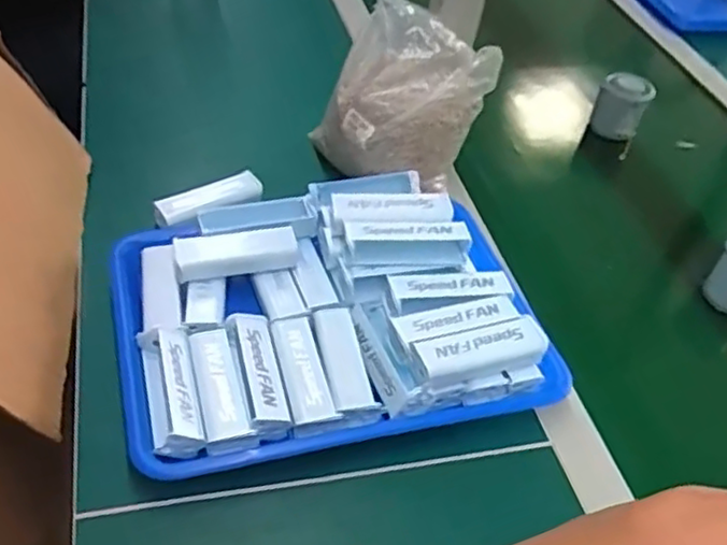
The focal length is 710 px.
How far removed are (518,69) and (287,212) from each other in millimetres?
1547

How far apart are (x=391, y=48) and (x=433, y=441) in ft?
1.23

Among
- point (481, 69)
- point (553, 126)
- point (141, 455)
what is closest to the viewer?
point (141, 455)

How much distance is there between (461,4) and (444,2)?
0.02m

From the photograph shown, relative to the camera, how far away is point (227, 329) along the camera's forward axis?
21.66 inches

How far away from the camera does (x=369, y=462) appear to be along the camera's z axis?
509 mm

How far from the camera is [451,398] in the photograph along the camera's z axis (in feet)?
1.77

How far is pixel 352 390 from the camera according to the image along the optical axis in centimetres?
52.4

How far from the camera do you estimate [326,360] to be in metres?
0.55

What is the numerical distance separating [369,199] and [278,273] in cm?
9.9

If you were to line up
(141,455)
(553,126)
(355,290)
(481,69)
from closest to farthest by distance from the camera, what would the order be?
(141,455), (355,290), (481,69), (553,126)

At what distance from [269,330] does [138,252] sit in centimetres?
15.0

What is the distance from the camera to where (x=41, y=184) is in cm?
62.7

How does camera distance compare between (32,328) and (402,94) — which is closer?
(32,328)

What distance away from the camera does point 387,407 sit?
1.716 feet

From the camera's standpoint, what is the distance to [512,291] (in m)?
0.59

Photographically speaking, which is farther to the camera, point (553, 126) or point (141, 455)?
point (553, 126)

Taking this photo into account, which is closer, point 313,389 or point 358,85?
point 313,389

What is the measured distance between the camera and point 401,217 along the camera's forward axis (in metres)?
0.60

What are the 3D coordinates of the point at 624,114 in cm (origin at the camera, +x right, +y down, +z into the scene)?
(29.9, -18.0, 86.4)

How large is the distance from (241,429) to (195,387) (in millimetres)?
52

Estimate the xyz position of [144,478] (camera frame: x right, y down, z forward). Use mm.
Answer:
(-150, 141, 467)

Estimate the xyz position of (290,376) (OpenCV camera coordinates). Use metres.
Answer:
(-0.056, 0.079, 0.527)
